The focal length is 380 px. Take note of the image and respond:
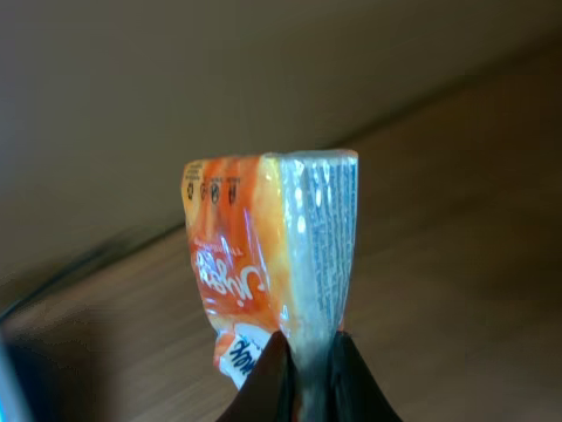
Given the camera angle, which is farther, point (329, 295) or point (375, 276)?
point (375, 276)

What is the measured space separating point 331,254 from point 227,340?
0.073 metres

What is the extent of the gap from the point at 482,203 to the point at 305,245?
0.342 meters

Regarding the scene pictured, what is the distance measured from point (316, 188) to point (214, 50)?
8.88 inches

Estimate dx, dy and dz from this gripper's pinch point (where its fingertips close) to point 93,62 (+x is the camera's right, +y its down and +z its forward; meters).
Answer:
(-0.123, -0.126, 0.148)

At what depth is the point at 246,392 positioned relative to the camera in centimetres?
6.4

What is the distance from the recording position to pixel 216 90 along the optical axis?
30.1 cm

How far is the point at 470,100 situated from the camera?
421 mm

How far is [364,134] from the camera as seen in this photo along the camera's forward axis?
1.364 ft

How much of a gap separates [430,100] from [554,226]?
0.189m

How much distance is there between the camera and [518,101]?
0.412 m

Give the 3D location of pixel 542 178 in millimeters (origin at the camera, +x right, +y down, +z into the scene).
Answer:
(267, -33, 365)

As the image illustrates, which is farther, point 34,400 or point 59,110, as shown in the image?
point 34,400

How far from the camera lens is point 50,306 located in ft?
1.206

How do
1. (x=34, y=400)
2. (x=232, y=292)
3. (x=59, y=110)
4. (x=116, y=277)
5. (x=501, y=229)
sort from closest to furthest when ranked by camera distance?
(x=232, y=292)
(x=59, y=110)
(x=34, y=400)
(x=501, y=229)
(x=116, y=277)

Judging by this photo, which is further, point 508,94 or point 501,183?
point 508,94

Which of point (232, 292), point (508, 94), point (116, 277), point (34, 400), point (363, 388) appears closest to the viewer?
point (363, 388)

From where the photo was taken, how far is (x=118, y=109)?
27.6 cm

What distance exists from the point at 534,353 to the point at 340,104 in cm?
28.1

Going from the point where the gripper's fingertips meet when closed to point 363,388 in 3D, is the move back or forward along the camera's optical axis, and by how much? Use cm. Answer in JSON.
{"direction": "back", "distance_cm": 3.1}

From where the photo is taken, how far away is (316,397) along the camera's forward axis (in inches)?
3.16

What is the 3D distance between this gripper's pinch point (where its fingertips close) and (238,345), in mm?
47

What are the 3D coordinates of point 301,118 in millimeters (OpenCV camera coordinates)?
(21, -89, 368)

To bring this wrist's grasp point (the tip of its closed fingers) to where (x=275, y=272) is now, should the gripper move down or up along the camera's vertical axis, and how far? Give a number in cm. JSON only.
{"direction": "up", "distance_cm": 2.1}

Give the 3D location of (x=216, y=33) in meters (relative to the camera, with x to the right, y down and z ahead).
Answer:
(-0.044, -0.121, 0.262)

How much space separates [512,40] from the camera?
0.421 meters

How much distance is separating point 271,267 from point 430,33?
0.360 meters
